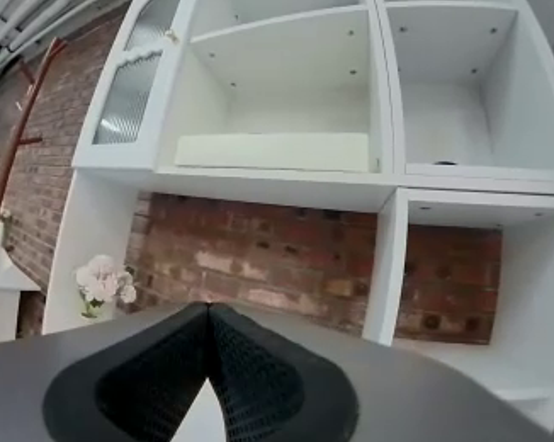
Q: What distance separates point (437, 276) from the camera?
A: 57.6 cm.
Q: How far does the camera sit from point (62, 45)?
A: 53.3 cm.
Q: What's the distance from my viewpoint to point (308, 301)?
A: 64.9 cm.
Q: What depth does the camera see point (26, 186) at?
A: 109.0 cm.
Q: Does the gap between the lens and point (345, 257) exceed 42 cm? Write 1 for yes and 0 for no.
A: 1
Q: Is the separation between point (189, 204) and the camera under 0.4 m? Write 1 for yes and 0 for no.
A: 0
